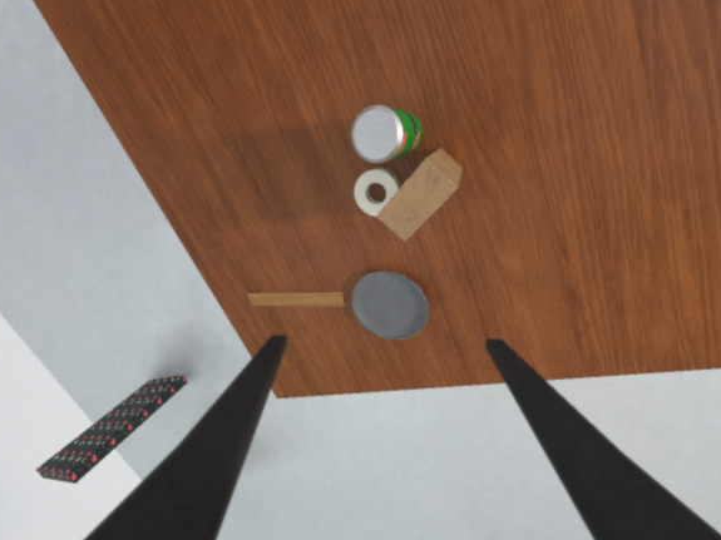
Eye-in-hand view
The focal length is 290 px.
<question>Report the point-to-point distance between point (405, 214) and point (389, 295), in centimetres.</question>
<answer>24.5 centimetres</answer>
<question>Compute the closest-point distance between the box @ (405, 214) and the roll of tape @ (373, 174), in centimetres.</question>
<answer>0.6 centimetres</answer>
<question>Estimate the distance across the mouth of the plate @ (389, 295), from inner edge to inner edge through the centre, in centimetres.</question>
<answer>13.3 centimetres</answer>
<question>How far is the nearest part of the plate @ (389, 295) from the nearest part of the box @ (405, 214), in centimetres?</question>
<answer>11.4 centimetres</answer>
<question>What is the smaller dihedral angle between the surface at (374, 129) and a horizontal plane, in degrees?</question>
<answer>0 degrees</answer>
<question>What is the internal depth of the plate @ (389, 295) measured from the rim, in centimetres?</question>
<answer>0.9 centimetres</answer>
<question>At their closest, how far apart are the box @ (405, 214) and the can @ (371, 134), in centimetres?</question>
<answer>2.6 centimetres</answer>
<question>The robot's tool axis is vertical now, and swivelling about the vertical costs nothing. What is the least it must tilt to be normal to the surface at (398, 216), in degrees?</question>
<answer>0 degrees</answer>
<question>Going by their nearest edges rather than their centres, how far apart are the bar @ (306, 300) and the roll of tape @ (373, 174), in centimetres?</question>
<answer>16.5 centimetres</answer>
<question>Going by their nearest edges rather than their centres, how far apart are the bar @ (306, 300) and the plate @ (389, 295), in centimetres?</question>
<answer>1.9 centimetres</answer>
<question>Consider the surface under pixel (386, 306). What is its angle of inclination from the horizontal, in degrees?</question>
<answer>0 degrees</answer>
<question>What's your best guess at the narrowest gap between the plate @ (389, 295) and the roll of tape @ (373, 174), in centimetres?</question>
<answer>9.5 centimetres</answer>
